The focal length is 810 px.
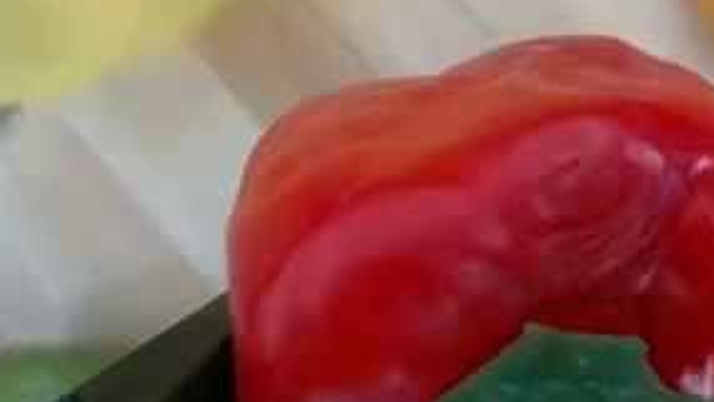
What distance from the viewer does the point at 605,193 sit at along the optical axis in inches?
2.91

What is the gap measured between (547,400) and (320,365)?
22 millimetres

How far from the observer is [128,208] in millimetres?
246

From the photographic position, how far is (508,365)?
7.7 cm

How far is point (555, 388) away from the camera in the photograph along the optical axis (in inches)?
3.00

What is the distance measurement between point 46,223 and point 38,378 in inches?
1.90

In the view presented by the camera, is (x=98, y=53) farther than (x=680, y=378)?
Yes

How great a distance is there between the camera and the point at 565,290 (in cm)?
7.6

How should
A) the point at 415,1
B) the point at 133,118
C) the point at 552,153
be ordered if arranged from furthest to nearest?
1. the point at 133,118
2. the point at 415,1
3. the point at 552,153

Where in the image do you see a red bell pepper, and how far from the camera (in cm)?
(520,335), 7.7 cm

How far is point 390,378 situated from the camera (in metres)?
0.078

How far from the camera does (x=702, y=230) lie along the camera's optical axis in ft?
0.247

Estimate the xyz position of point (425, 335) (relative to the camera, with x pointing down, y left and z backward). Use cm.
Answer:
(1.3, -0.7, -7.7)

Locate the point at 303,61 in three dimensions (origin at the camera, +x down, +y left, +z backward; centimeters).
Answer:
(-3.9, 1.4, -22.5)

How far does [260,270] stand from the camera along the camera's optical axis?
8.3 cm

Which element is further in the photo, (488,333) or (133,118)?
(133,118)

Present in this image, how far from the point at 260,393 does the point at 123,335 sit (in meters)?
0.187
